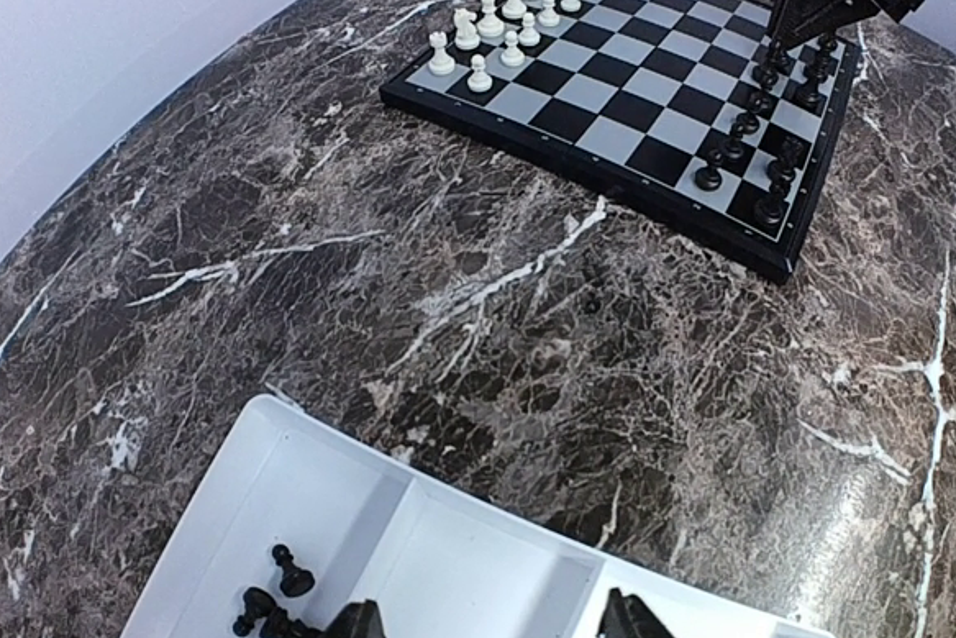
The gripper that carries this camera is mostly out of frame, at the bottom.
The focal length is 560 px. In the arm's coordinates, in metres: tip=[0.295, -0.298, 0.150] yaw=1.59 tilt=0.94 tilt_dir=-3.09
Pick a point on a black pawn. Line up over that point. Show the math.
Black pawn: at (299, 579)
Spot straight below the gripper: (511, 622)
Gap right in the picture ≈ -0.089 m
Gap up in the picture ≈ 0.016 m
Picture right, in the arm's axes = (cos(yaw), sin(yaw)) = (cos(1.59), sin(1.59)) = (-0.019, 1.000)
Picture up, in the arm's axes = (-sin(yaw), cos(yaw)) = (-1.000, -0.019)
Move = gap right × picture right + gap up × picture up = -0.089 × (-0.019, 1.000) + 0.016 × (-1.000, -0.019) = (-0.014, -0.089) m
Target = tip + move = (0.295, -0.298) + (-0.014, -0.089) = (0.281, -0.387) m
Length of the move = √((-0.014)² + (-0.089)²) = 0.090 m
Already lined up (within 0.02 m)? 0.090 ≥ 0.02, so no
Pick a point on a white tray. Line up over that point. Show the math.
White tray: at (491, 602)
Spot straight below the gripper: (511, 622)
Gap right in the picture ≈ -0.009 m
Gap up in the picture ≈ 0.009 m
Picture right, in the arm's axes = (cos(yaw), sin(yaw)) = (cos(1.59), sin(1.59)) = (-0.019, 1.000)
Picture up, in the arm's axes = (-sin(yaw), cos(yaw)) = (-1.000, -0.019)
Move = gap right × picture right + gap up × picture up = -0.009 × (-0.019, 1.000) + 0.009 × (-1.000, -0.019) = (-0.009, -0.009) m
Target = tip + move = (0.295, -0.298) + (-0.009, -0.009) = (0.286, -0.307) m
Length of the move = √((-0.009)² + (-0.009)²) = 0.013 m
Already lined up (within 0.02 m)? 0.013 < 0.02, so yes
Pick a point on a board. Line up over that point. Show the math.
Board: at (627, 91)
Spot straight below the gripper: (511, 622)
Gap right in the picture ≈ 0.088 m
Gap up in the picture ≈ 0.297 m
Picture right, in the arm's axes = (cos(yaw), sin(yaw)) = (cos(1.59), sin(1.59)) = (-0.019, 1.000)
Picture up, in the arm's axes = (-sin(yaw), cos(yaw)) = (-1.000, -0.019)
Move = gap right × picture right + gap up × picture up = 0.088 × (-0.019, 1.000) + 0.297 × (-1.000, -0.019) = (-0.299, 0.082) m
Target = tip + move = (0.295, -0.298) + (-0.299, 0.082) = (-0.004, -0.216) m
Length of the move = √((-0.299)² + 0.082²) = 0.310 m
Already lined up (within 0.02 m)? 0.310 ≥ 0.02, so no
